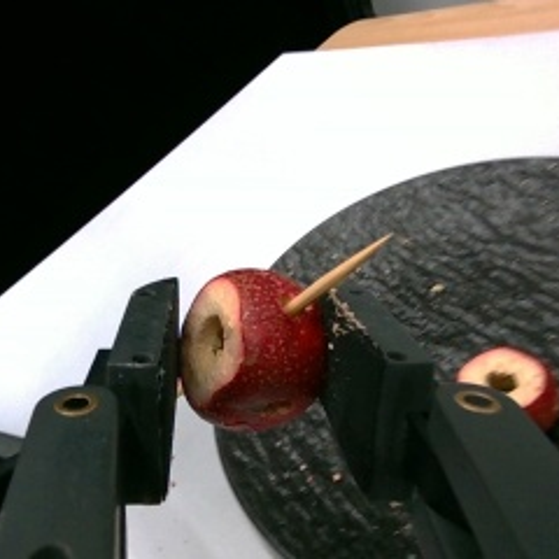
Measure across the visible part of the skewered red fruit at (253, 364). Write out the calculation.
Real size: about 2.9 cm
Edge pixels: (253, 269), (253, 429)
Size in the image = 429 - 269 = 160 px
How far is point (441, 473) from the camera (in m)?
0.06
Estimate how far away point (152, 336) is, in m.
0.08
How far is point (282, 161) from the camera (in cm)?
40.8
